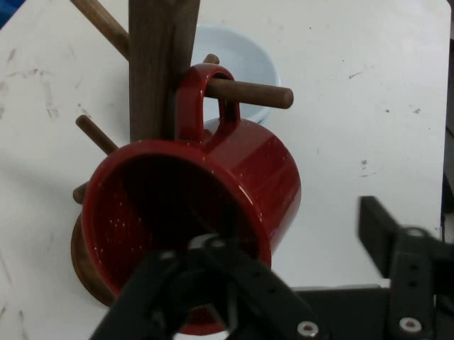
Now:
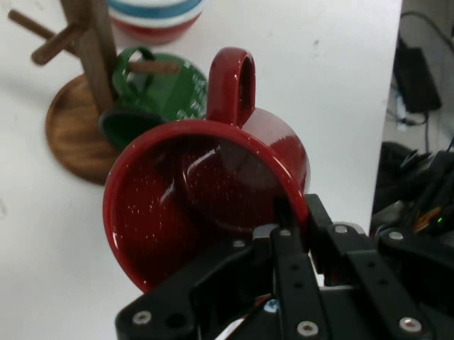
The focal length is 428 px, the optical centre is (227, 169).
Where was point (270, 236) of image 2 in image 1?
on the gripper
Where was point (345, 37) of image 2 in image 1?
[391, 159]
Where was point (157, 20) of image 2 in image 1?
hidden
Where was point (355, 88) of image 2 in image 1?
[405, 214]
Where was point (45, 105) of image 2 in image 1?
hidden
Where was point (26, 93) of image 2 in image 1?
[64, 209]
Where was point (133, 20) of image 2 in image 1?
hidden
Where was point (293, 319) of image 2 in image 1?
on the gripper
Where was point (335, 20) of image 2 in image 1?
[380, 141]
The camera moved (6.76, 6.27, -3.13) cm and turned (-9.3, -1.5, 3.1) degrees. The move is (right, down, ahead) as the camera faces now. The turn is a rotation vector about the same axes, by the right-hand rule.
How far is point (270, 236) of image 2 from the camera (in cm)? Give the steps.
In image 1: it moves with the camera, so can't triangulate
Depth ≈ 15.1 cm
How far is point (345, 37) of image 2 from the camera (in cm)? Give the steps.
In image 1: (391, 159)
Lens distortion: small
Without the rotation = (391, 159) rotated by (9.3, 1.5, -3.1) degrees = (405, 79)
Disparity in x = 405 − 345 = 60 px
Pixels from centre = 405 − 227 = 178 px
Depth = (focal length × move right − pixels from centre × move ahead) / disparity = (428 × 6.76 − 178 × (-3.13)) / 60 = (2893.28 − (-557.14)) / 60 = 3450.42 / 60 = 57.5 cm
